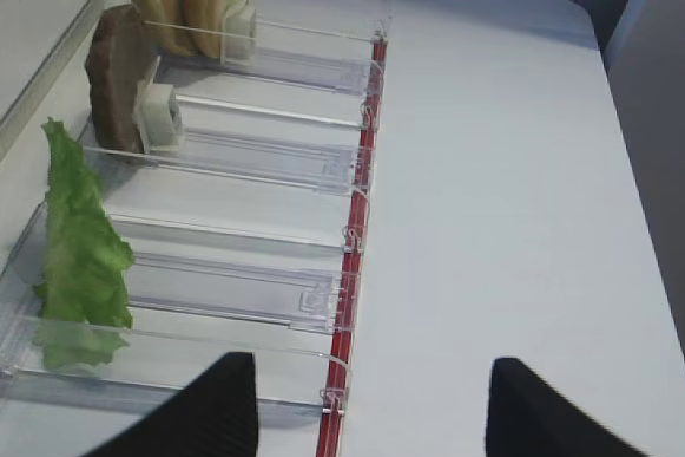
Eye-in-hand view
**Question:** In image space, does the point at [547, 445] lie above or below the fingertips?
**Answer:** In the shot, the point at [547, 445] is below the fingertips.

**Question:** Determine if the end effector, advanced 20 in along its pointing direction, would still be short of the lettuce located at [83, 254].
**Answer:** nope

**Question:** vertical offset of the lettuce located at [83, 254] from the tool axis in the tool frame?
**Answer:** The up/down offset of the lettuce located at [83, 254] from the tool axis, in the gripper's frame, is 3.8 cm down.

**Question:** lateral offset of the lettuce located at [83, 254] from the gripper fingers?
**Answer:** Roughly 15.5 cm left for the lettuce located at [83, 254].

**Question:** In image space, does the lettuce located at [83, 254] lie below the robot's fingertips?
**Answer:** Nope.

